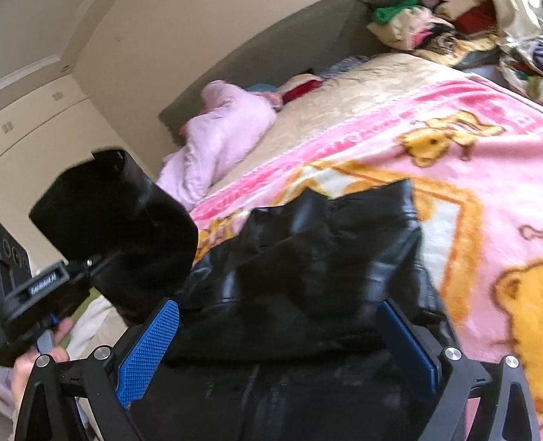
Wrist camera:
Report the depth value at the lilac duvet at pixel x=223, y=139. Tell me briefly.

Estimated at 97.0 centimeters.

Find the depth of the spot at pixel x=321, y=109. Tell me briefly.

Roughly 97.7 centimeters from the viewpoint.

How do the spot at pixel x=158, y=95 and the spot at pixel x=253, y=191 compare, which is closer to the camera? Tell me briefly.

It looks like the spot at pixel x=253, y=191 is nearer.

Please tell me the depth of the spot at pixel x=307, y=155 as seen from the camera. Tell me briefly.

Roughly 61.5 centimeters from the viewpoint.

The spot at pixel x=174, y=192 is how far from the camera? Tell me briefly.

About 94.9 centimeters from the camera.

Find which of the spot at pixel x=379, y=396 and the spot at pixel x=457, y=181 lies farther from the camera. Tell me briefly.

Looks like the spot at pixel x=457, y=181.

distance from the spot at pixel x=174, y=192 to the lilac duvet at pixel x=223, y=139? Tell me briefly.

Roughly 29.8 centimeters in a straight line.

